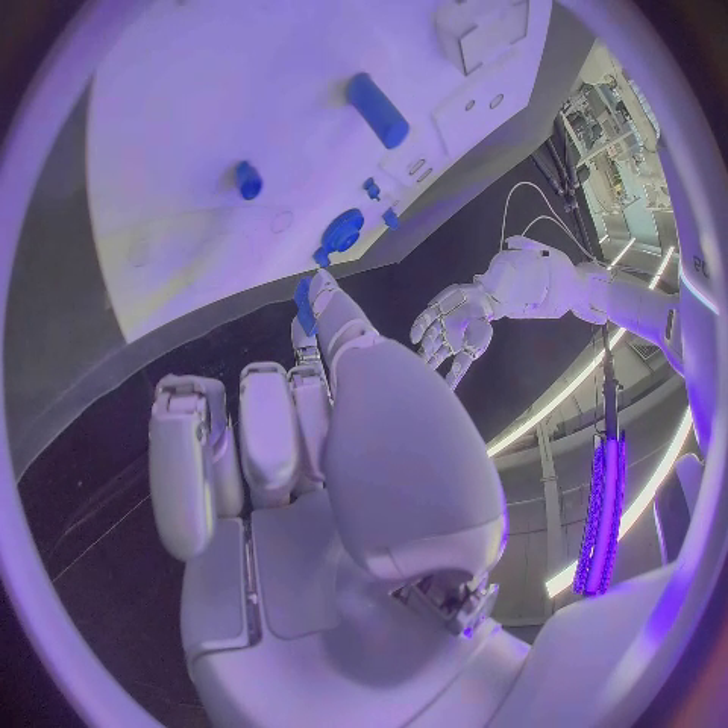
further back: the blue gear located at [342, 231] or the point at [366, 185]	the blue gear located at [342, 231]
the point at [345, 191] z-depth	18.0 cm
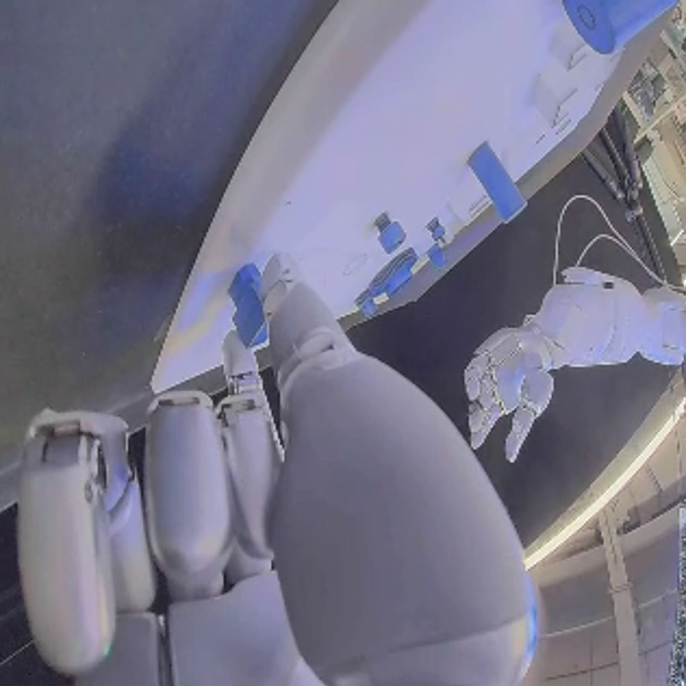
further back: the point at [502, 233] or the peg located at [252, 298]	the point at [502, 233]
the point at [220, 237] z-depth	9.9 cm
